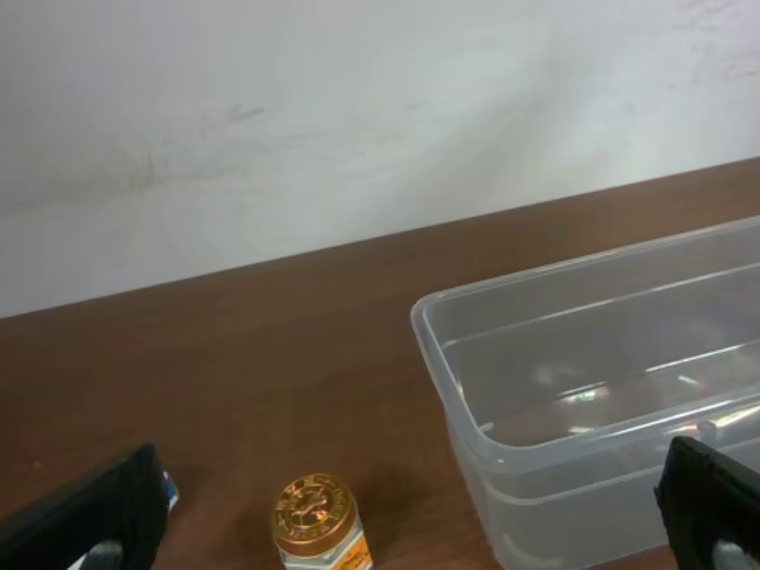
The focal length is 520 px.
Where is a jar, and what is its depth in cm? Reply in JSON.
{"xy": [319, 539], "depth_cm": 22.7}
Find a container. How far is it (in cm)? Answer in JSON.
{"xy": [727, 334], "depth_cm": 35.7}
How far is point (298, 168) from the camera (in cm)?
58.2
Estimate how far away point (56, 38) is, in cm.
48.2
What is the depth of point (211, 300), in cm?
55.0
